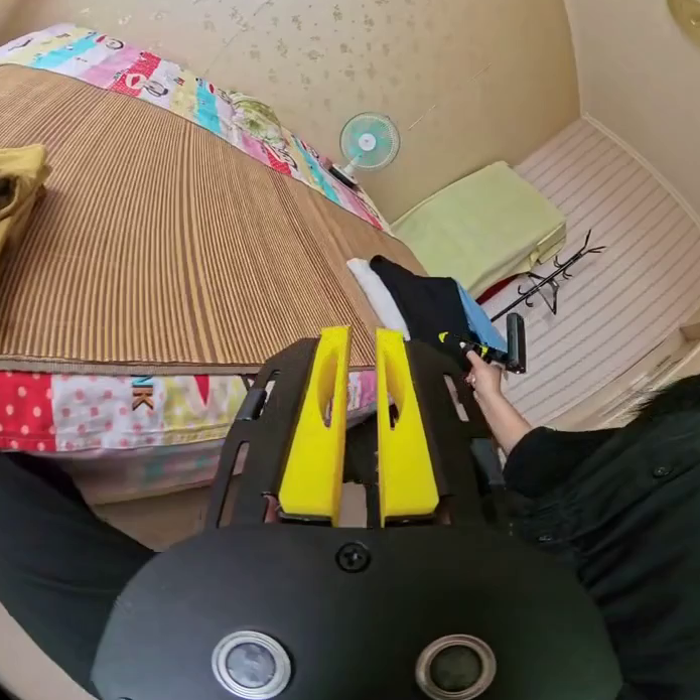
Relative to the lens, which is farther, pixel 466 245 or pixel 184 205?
pixel 466 245

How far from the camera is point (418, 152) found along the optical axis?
1595 millimetres

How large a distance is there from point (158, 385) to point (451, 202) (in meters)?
2.281

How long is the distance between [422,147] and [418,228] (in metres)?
0.636

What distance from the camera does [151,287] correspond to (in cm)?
28.4

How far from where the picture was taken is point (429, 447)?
74mm

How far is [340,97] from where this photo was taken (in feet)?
3.675

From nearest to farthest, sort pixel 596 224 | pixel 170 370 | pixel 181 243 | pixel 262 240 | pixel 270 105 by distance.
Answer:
pixel 170 370, pixel 181 243, pixel 262 240, pixel 270 105, pixel 596 224

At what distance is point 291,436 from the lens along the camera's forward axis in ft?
0.254

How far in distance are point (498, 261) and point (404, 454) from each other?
81.99 inches

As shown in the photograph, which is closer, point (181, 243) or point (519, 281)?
point (181, 243)

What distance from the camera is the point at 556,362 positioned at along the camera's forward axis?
1.803 m

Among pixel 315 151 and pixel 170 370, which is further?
pixel 315 151

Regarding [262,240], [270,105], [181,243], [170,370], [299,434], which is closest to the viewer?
[299,434]

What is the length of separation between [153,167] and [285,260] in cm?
32.1

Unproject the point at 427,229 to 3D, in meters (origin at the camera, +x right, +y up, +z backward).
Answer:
(0.596, 0.935, -2.019)

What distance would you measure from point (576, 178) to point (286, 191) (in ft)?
8.244

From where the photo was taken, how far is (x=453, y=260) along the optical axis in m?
1.921

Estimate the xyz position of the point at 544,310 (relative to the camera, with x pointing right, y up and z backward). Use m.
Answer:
(1.500, 0.291, -1.858)

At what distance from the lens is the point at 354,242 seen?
35.66 inches

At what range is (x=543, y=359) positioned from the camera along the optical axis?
186.5 centimetres

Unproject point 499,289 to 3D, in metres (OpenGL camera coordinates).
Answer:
(1.189, 0.476, -2.035)

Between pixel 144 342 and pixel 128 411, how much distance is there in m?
0.072
